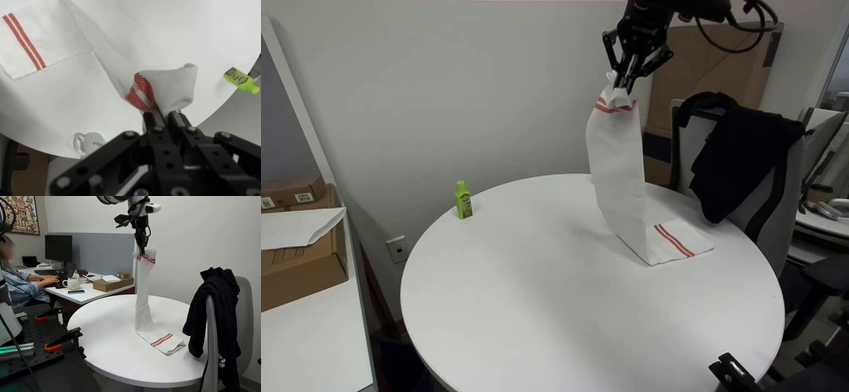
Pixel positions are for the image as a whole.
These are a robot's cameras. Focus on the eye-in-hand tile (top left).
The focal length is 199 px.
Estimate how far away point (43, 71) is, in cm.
52.8
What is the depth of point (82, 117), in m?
0.641
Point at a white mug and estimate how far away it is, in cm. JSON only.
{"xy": [91, 142], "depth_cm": 65.6}
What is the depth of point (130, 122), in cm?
69.5
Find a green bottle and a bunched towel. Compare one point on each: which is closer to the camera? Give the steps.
Green bottle: pixel (240, 79), depth ≈ 61.1 cm
Bunched towel: pixel (175, 84), depth ≈ 16.7 cm
Compare the depths: 16.7 < 61.1
Closer: bunched towel
